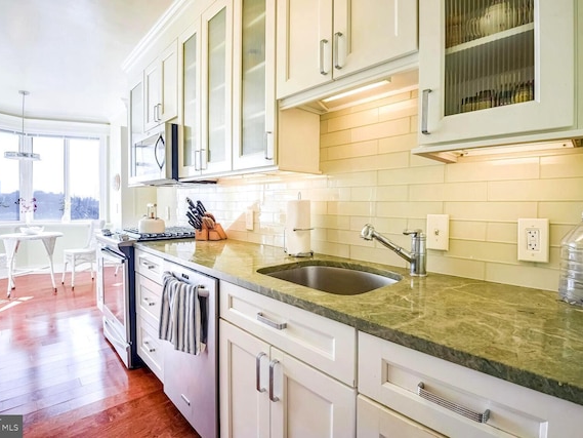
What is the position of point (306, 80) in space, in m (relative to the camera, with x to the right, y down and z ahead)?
(0.06, -0.59, 1.35)

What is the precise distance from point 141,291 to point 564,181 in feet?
7.23

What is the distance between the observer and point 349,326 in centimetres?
83

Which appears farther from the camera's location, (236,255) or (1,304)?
(1,304)

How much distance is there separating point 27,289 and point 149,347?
11.2 ft

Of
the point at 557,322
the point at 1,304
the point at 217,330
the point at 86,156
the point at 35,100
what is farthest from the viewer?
the point at 86,156

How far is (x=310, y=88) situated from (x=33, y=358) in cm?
276

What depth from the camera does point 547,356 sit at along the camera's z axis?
1.98 feet

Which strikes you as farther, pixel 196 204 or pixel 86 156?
pixel 86 156

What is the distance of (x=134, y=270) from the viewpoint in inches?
83.7

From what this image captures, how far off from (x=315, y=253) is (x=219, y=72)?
4.12 ft

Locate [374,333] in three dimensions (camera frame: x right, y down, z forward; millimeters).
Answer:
(198, 275, 761)

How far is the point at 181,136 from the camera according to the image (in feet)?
7.48

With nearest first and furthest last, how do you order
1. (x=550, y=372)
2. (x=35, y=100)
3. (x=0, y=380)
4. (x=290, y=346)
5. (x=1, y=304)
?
(x=550, y=372) < (x=290, y=346) < (x=0, y=380) < (x=1, y=304) < (x=35, y=100)

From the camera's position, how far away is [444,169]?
1264 millimetres

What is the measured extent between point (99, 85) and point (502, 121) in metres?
4.37

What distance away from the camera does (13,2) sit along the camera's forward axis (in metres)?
2.15

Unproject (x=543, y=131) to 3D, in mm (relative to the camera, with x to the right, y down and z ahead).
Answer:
(635, -220, 818)

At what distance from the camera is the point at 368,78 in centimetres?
116

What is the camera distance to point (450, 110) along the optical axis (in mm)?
968

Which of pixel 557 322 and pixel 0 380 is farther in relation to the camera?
pixel 0 380

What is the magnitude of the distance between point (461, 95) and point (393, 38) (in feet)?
1.01

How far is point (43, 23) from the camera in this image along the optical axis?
240 centimetres
